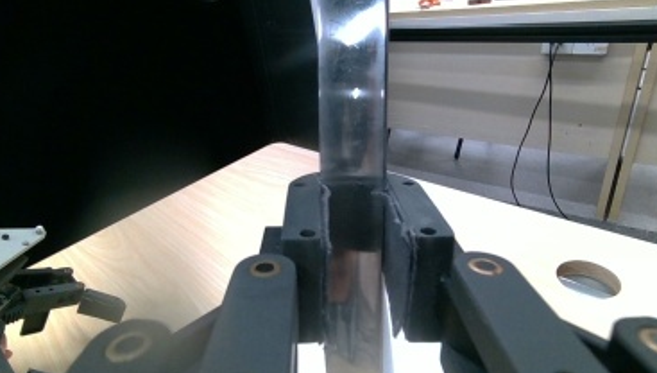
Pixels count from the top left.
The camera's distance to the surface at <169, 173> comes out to 1.6 m.
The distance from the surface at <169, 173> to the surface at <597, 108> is 1.6 m.
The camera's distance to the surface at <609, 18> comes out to 0.9 m.
